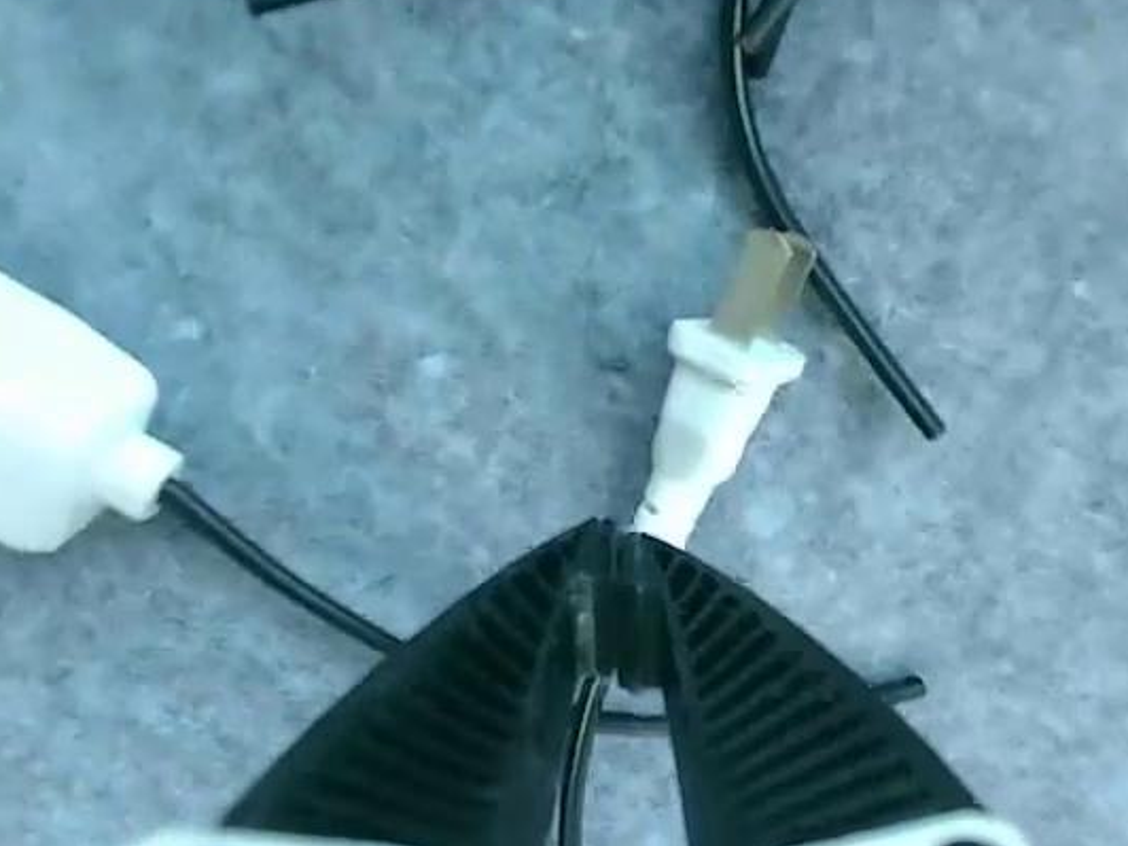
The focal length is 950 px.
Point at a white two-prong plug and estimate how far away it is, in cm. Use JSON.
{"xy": [711, 403], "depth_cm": 13.6}
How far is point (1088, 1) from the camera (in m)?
0.134
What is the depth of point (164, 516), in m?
0.150
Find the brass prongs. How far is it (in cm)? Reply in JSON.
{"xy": [764, 280], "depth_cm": 12.9}
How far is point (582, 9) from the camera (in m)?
0.133
